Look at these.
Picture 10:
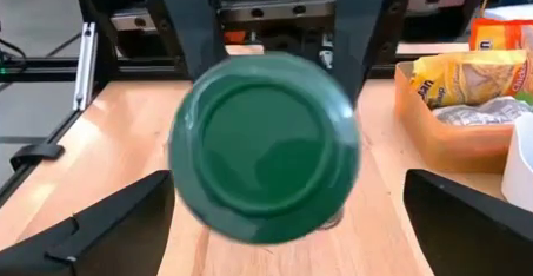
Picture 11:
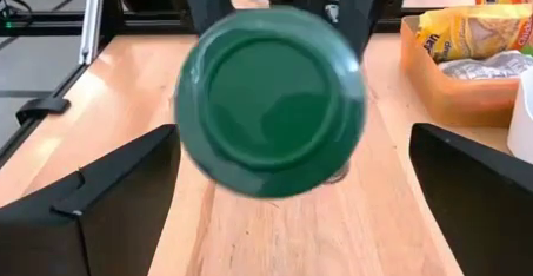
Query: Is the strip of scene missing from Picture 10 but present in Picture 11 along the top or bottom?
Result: Bottom
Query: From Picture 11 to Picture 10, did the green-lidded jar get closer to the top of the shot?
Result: No
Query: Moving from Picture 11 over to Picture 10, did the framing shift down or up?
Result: Up
